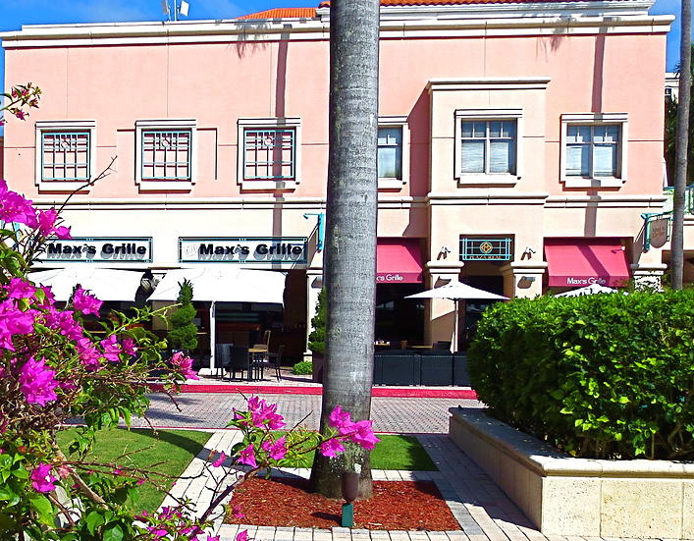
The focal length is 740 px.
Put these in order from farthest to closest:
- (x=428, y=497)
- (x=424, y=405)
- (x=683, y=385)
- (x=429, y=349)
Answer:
(x=429, y=349)
(x=424, y=405)
(x=428, y=497)
(x=683, y=385)

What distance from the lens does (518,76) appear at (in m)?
22.4

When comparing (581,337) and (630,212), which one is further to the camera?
(630,212)

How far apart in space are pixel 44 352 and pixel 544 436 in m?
6.48

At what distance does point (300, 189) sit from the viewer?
22712 mm

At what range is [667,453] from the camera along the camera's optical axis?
685cm

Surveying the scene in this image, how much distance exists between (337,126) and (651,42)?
1806 centimetres

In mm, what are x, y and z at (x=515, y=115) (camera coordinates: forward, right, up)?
(21530, 4917, 4517)

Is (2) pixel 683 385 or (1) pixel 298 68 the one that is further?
(1) pixel 298 68

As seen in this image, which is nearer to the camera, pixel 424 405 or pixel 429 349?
pixel 424 405

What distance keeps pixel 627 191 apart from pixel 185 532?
71.2 ft

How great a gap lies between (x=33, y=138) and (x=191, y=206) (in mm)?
5526

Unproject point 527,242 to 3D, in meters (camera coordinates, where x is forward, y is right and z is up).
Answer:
(21.58, 5.25, 0.83)

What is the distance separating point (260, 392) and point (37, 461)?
600 inches

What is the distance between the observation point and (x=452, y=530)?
6634mm

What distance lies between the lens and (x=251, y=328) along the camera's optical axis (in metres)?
23.5

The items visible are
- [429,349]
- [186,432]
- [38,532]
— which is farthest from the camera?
[429,349]

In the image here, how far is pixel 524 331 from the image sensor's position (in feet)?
25.3

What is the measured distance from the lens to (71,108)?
76.4ft

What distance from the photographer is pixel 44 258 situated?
23270 mm

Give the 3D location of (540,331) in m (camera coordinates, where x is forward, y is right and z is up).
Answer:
(7.20, 1.87, -0.59)

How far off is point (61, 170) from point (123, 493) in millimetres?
22617

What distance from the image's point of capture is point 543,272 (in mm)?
21598
